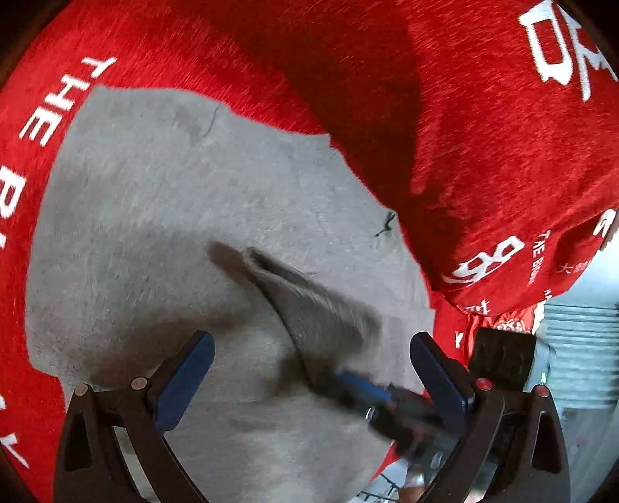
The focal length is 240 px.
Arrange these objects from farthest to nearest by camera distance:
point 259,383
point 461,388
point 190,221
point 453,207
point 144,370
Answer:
point 453,207
point 259,383
point 190,221
point 144,370
point 461,388

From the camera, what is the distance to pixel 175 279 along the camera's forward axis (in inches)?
4.55

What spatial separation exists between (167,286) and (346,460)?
0.268 m

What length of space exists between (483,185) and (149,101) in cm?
29.6

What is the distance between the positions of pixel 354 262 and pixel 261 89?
181mm

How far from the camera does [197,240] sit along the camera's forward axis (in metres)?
0.126

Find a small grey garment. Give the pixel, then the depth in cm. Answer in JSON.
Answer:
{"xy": [174, 216], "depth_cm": 11.7}

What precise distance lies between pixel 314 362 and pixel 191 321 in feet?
0.317

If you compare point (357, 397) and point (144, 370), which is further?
point (357, 397)

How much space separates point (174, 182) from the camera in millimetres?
116

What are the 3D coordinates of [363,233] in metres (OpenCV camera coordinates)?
(0.056, -0.031, 0.251)

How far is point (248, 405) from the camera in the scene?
0.454 ft

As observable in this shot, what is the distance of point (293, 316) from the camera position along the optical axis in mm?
160

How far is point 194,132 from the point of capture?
4.88 inches

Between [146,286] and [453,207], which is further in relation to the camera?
[453,207]

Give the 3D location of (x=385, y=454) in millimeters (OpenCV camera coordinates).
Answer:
(119, 306, 278)

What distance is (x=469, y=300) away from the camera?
516 mm

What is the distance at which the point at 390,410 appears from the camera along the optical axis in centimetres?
14.0
